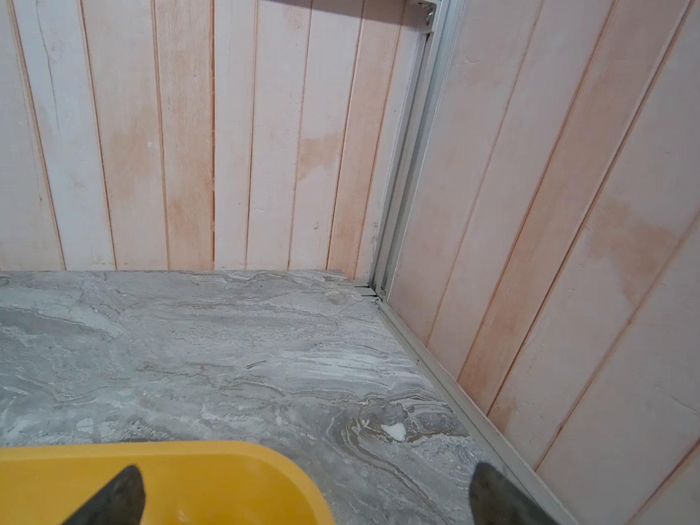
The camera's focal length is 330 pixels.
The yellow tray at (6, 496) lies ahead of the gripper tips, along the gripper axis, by 0.05m.
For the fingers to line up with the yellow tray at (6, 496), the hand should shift 0.16m left.
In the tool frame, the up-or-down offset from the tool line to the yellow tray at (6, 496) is 0.07m down.
